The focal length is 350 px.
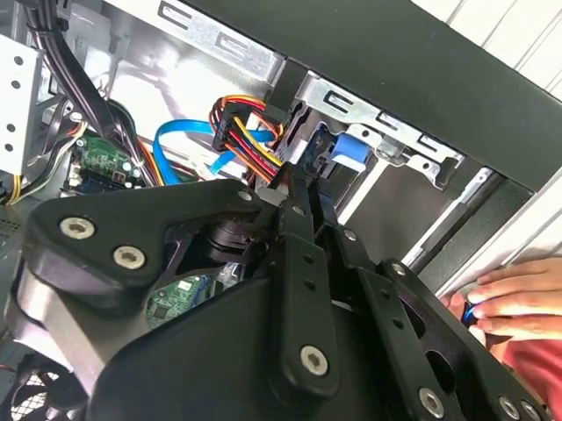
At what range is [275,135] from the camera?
0.229 m

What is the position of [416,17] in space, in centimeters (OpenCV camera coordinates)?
(5.0, -6.9, 12.5)

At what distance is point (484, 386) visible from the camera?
81mm

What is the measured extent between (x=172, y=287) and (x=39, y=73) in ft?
0.981

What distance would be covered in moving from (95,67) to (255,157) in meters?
0.136

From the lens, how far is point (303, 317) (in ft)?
0.233

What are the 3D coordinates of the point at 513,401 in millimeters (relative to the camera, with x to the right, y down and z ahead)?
(54, 45, 80)

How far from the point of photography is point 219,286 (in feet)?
1.181

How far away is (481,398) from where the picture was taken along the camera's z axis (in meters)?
0.079

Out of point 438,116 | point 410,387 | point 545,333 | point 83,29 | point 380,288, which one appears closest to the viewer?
point 410,387

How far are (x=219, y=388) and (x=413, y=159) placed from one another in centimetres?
14.4

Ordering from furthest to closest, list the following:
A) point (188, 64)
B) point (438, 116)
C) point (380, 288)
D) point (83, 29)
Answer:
1. point (188, 64)
2. point (83, 29)
3. point (438, 116)
4. point (380, 288)

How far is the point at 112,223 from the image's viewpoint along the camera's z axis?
0.244 ft

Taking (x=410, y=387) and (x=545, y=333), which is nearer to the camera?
(x=410, y=387)

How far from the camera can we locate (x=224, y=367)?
0.062 metres

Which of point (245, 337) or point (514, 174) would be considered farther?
point (514, 174)

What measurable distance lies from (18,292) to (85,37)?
213 millimetres

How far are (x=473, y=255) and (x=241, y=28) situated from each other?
157 mm

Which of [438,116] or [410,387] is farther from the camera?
[438,116]

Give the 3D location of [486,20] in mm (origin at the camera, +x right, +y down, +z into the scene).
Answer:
(169, -154, 282)

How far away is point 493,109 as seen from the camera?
5.59 inches

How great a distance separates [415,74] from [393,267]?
7.5 centimetres

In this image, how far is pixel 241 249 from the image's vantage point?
0.113m
